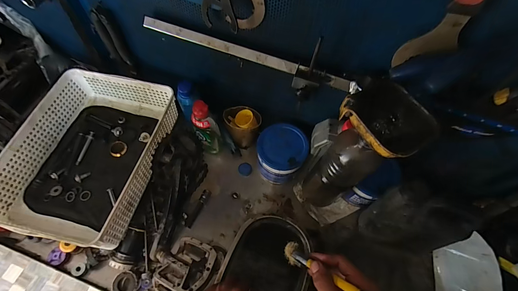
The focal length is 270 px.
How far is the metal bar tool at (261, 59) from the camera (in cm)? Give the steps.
Opposite edges: (142, 24), (354, 91)
Actual span across the view ≈ 36.6 cm
Span in the image = √((354 - 142)² + (91 - 24)²) = 222 px
Depth = focal length × actual span / span in the image = 270 × 36.6 / 222 = 44.5 cm
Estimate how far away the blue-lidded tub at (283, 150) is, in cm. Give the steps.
Opposite edges: (282, 123), (282, 184)
Actual span across the view ≈ 13.2 cm
Span in the image = 184 - 123 = 61 px
Depth = focal length × actual span / span in the image = 270 × 13.2 / 61 = 58.4 cm
